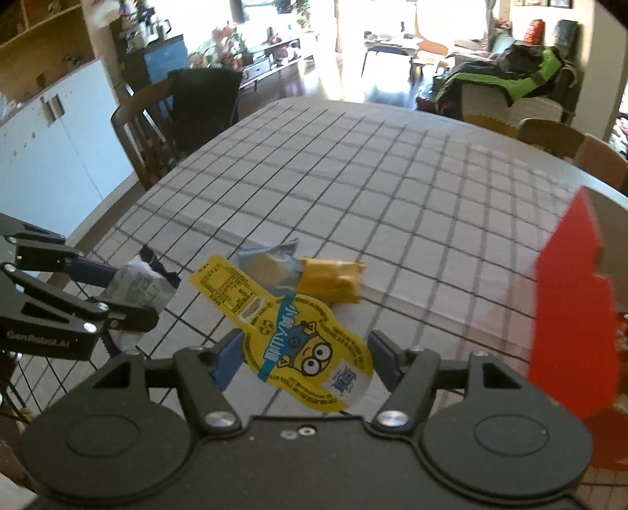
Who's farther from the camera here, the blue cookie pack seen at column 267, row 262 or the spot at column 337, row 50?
the spot at column 337, row 50
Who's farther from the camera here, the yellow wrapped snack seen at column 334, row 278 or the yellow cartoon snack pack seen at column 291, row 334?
the yellow wrapped snack
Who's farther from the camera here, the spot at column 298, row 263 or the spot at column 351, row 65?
the spot at column 351, row 65
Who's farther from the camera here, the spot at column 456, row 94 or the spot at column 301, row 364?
the spot at column 456, row 94
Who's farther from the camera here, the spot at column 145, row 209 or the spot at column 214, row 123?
the spot at column 214, row 123
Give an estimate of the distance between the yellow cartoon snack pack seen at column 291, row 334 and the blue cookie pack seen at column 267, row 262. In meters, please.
about 0.128 m
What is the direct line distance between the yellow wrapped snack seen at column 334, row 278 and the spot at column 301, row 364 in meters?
about 0.116 m
